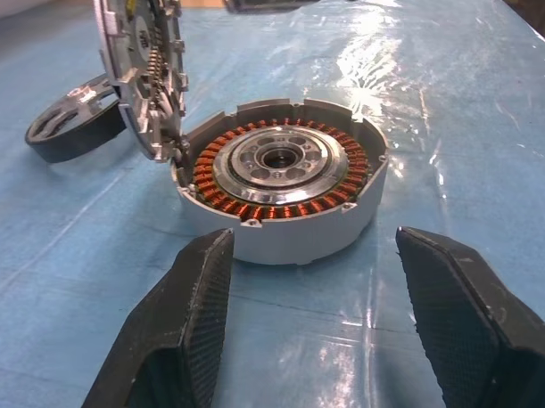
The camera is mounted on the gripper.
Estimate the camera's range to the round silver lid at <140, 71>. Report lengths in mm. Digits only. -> 124
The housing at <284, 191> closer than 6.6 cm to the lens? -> no
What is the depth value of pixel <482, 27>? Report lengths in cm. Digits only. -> 36.6
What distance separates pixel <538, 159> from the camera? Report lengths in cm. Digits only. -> 18.3
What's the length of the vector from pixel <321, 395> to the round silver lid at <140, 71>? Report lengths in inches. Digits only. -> 4.9
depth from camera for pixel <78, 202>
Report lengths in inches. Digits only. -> 7.6
